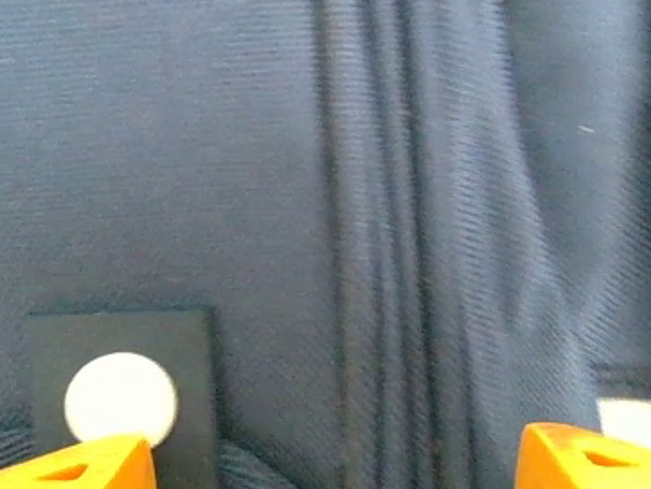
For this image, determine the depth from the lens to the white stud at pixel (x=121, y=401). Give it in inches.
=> 3.5 inches.
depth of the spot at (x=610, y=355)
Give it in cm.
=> 10.2 centimetres.
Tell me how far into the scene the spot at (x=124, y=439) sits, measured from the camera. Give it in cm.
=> 8.7 centimetres.
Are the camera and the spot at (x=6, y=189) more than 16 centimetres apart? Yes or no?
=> No.
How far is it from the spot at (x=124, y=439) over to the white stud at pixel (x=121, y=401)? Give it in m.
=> 0.005 metres.
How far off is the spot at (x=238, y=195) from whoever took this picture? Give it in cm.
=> 9.4 centimetres.
